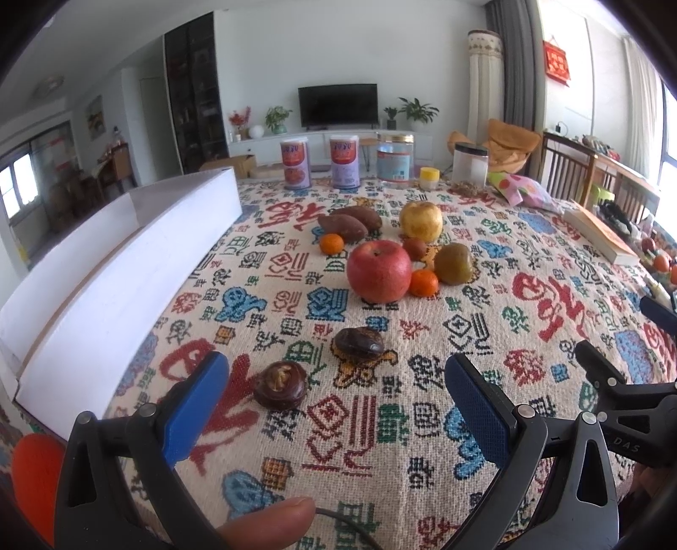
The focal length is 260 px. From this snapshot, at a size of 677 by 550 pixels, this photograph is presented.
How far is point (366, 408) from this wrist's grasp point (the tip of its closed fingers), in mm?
83

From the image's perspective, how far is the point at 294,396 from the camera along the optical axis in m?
0.175

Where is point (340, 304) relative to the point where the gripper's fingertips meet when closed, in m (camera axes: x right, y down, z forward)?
(0.006, -0.009, 0.142)

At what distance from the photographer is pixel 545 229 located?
1.302 ft

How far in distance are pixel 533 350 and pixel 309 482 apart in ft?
0.767

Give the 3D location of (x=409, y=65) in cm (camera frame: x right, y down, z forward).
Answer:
(80.1, -231.4, 202.7)

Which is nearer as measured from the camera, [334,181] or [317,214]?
[317,214]

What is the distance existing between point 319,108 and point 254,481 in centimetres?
308.4

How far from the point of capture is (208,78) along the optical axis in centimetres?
213.9

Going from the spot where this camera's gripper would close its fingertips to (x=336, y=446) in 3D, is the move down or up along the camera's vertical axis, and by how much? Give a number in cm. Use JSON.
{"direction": "down", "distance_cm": 8.2}

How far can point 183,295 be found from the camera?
298 millimetres

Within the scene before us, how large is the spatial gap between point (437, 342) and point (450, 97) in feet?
10.094

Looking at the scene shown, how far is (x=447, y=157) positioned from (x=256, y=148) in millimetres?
2197

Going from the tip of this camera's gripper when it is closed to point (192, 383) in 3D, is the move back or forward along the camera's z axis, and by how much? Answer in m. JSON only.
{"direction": "back", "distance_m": 0.052}

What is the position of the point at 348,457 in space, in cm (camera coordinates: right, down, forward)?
(0.9, 12.3, 15.0)

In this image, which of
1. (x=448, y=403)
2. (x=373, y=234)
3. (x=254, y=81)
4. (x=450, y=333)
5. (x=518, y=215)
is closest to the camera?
(x=448, y=403)

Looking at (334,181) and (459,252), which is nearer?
(459,252)

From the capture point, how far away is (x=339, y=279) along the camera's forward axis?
30.6 centimetres

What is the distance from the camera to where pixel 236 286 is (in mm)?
305

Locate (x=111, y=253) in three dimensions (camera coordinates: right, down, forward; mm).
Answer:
(-472, -56, 400)

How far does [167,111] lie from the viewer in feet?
9.185

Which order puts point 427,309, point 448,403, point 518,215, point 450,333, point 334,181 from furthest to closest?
1. point 334,181
2. point 518,215
3. point 427,309
4. point 450,333
5. point 448,403

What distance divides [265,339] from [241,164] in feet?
9.060

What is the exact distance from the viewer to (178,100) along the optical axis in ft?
7.566

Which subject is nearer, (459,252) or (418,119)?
(459,252)

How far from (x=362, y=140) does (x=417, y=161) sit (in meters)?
0.665

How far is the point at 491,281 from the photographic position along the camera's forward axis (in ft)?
0.938
